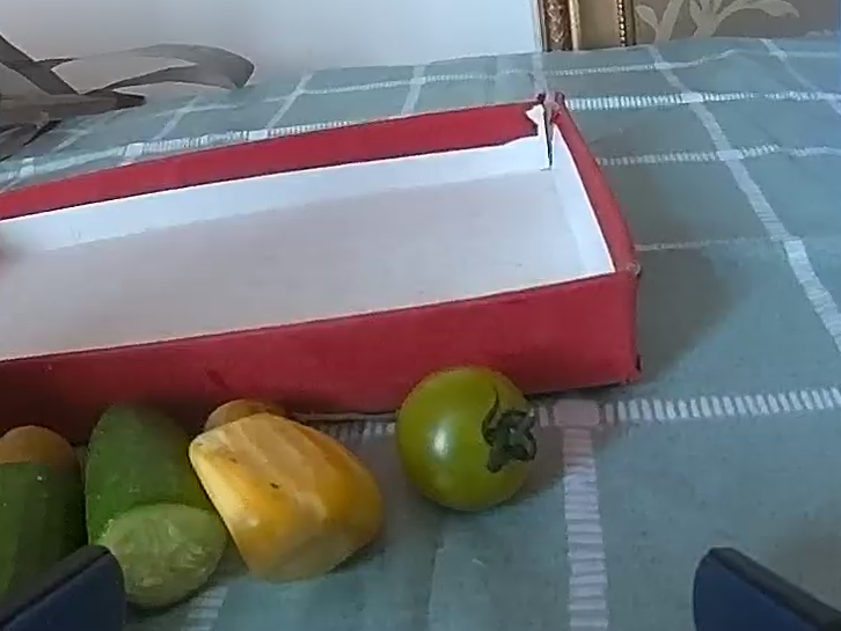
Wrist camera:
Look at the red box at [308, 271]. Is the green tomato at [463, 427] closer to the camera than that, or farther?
closer
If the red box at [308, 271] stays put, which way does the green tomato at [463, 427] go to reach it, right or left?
left
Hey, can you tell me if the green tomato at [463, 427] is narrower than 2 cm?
no
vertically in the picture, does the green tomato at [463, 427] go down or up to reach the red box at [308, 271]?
up
